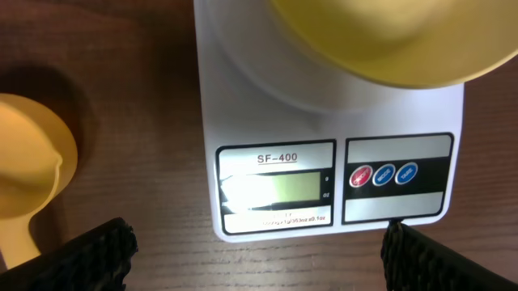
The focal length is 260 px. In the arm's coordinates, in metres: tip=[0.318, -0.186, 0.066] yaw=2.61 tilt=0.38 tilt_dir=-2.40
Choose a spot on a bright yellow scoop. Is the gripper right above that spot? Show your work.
Bright yellow scoop: pixel (414, 44)
Spot straight below the gripper: (247, 194)
Error right in the image ~ 0.076 m
Error up in the image ~ 0.080 m
Image right, in the arm's axes = (cos(yaw), sin(yaw)) = (cos(2.61), sin(2.61)) = (-0.862, 0.507)
Image up, in the arm's axes = (-sin(yaw), cos(yaw)) = (-0.507, -0.862)
Move = error right * image right + error up * image up = 0.076 * (-0.862, 0.507) + 0.080 * (-0.507, -0.862) = (-0.106, -0.030) m
Target = tip + move = (0.318, -0.186) + (-0.106, -0.030) = (0.212, -0.216) m
Distance to move = sqrt((-0.106)**2 + (-0.030)**2) = 0.110 m
Lined up (within 0.02 m)? 0.110 >= 0.02, so no
